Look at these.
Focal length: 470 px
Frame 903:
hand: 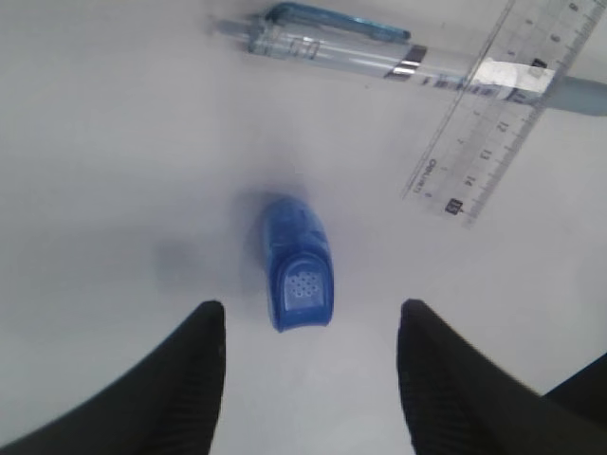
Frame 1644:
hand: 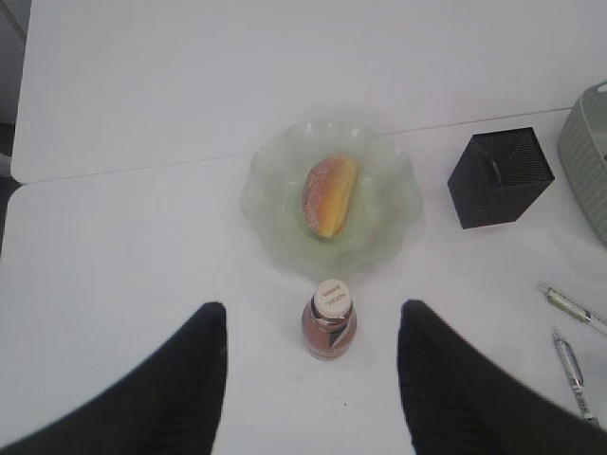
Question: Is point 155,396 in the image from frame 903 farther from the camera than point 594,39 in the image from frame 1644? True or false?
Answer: false

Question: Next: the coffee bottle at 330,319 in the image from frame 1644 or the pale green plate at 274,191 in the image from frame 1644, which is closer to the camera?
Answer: the coffee bottle

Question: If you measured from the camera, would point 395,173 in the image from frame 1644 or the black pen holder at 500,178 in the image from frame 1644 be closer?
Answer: the black pen holder at 500,178 in the image from frame 1644

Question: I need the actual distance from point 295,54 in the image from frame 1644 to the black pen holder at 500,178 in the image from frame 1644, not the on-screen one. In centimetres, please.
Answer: about 38.6 cm

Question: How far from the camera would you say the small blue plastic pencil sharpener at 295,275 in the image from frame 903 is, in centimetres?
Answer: about 13.0 cm

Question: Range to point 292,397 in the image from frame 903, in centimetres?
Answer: about 19.0 cm

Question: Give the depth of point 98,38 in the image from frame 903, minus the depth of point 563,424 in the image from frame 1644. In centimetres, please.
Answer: 6.4 cm

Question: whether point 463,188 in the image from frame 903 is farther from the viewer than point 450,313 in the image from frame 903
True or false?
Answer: false

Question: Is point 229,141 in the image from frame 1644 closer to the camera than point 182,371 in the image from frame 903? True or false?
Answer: false

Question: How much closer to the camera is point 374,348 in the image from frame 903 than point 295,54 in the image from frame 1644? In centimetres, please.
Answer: 55.2 cm

